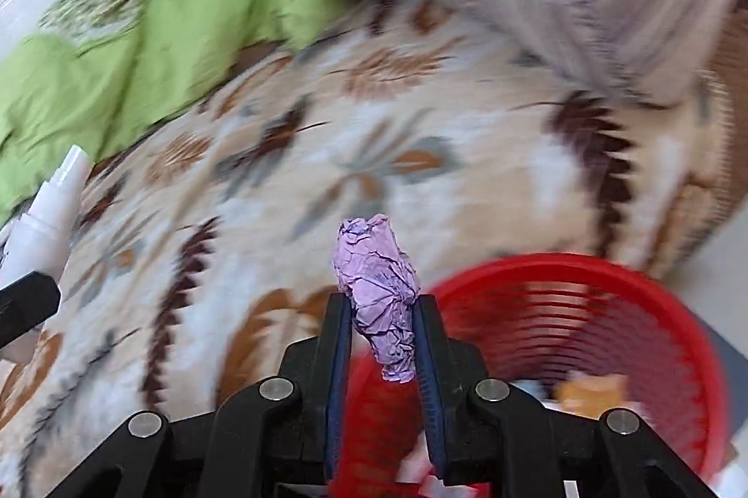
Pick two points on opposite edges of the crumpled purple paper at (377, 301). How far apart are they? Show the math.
Physical size ≈ 1.9 cm
Edges: (354, 311), (418, 284)
Size in the image = √((418 - 354)² + (311 - 284)²) = 69 px
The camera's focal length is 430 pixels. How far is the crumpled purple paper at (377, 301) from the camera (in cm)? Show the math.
Distance = focal length · physical size / size in the image = 430 · 1.9 / 69 = 11.8 cm
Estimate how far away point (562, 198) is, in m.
0.29
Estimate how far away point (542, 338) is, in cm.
27.4
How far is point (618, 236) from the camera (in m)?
0.29
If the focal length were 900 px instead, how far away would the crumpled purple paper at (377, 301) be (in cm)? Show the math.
Distance = focal length · physical size / size in the image = 900 · 1.9 / 69 = 24.8 cm
